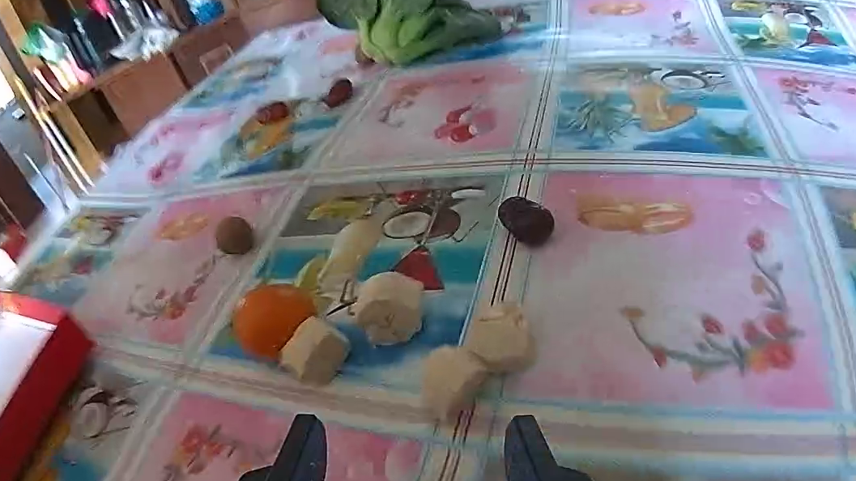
The beige chunk @ (314, 351) is roughly 2.2 cm across.
The scene depth at the beige chunk @ (314, 351) is 18.3 cm.
